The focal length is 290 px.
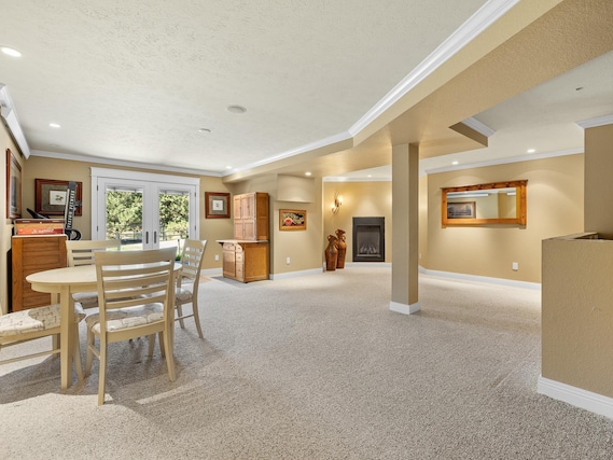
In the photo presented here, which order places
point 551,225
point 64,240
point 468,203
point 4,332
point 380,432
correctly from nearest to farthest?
point 380,432, point 4,332, point 64,240, point 551,225, point 468,203

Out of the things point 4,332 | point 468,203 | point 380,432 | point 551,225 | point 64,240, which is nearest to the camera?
point 380,432

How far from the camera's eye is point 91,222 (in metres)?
5.65

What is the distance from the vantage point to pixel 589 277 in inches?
71.2

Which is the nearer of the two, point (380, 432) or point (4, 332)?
point (380, 432)

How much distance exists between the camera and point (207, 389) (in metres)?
2.08

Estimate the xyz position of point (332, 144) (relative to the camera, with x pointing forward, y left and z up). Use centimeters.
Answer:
(429, -39, 126)

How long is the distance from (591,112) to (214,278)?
6580mm

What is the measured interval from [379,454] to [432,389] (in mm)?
764

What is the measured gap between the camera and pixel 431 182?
6.54m

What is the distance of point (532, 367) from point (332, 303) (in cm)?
248

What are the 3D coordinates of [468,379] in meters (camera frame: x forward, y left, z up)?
(2.14, -1.22, -1.13)

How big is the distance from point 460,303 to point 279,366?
3107 mm

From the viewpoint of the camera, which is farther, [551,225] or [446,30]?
[551,225]

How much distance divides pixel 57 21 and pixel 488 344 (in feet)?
13.9

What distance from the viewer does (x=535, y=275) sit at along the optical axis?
198 inches

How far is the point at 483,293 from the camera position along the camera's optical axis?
480cm

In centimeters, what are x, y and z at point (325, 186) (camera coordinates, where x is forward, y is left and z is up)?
(791, -55, 117)

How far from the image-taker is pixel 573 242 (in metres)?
1.87

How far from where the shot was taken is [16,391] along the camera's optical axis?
82.1 inches

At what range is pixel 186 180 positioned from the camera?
6.72m

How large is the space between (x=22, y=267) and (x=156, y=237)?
311 centimetres

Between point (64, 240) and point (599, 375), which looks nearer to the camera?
point (599, 375)
